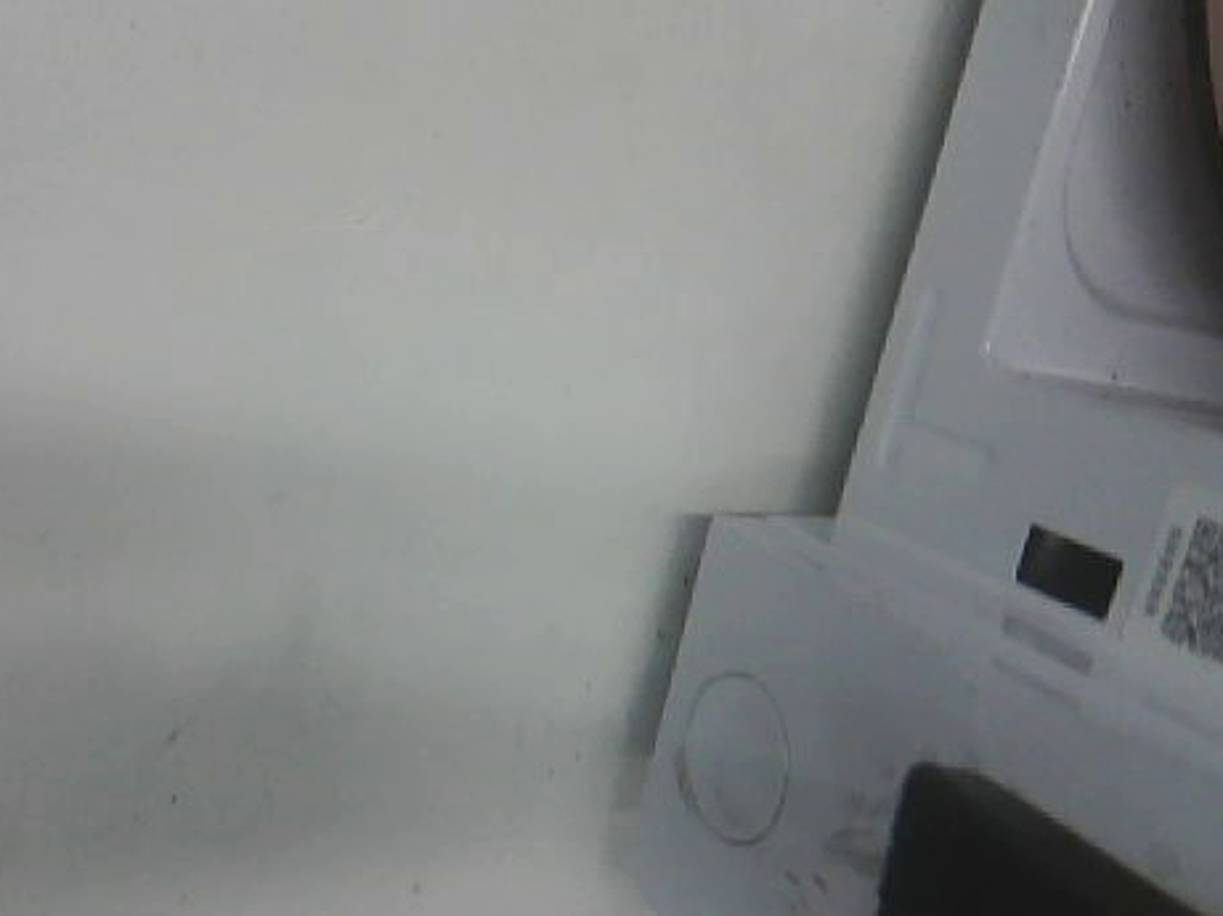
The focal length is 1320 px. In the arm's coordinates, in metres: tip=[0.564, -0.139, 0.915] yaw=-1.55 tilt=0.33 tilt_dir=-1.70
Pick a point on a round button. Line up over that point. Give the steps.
Round button: at (730, 763)
Going straight down, the gripper lands at: (139, 360)
Offset right in the picture ≈ 0.112 m
Offset up in the picture ≈ -0.085 m
Picture right, in the arm's axes = (cos(yaw), sin(yaw)) = (cos(-1.55), sin(-1.55)) = (0.021, -1.000)
Picture up, in the arm's axes = (-sin(yaw), cos(yaw)) = (1.000, 0.021)
Move = offset right × picture right + offset up × picture up = 0.112 × (0.021, -1.000) + (-0.085) × (1.000, 0.021) = (-0.083, -0.114) m
Target = tip + move = (0.564, -0.139) + (-0.083, -0.114) = (0.481, -0.253) m
Distance to move = √((-0.083)² + (-0.114)²) = 0.141 m
Lined up before the move (within 0.02 m)? 0.141 ≥ 0.02, so no
